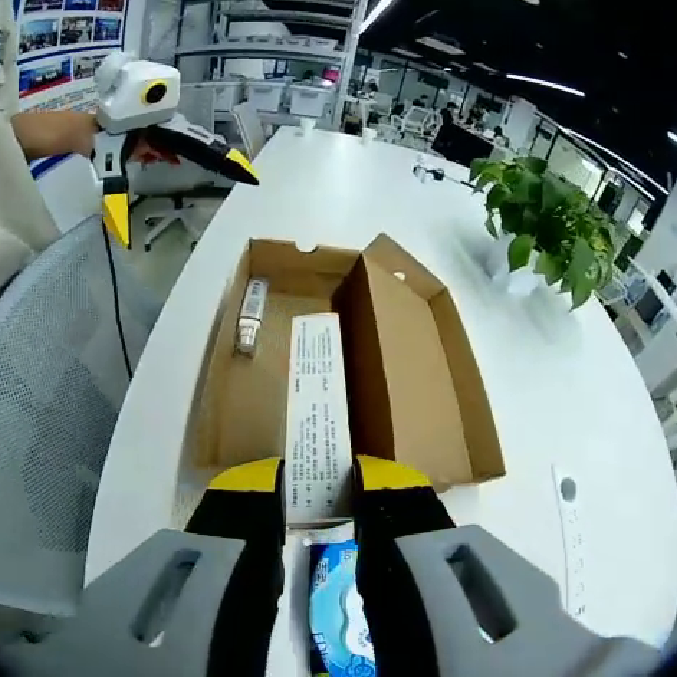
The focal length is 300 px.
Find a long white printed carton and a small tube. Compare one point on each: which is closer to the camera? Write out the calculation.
Long white printed carton: pixel (318, 413), depth: about 13.1 cm
Small tube: pixel (249, 315), depth: about 36.4 cm
Compare the depths: 13.1 < 36.4
Answer: long white printed carton
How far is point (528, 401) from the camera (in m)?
0.380
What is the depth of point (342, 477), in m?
0.108
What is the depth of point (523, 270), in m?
0.518
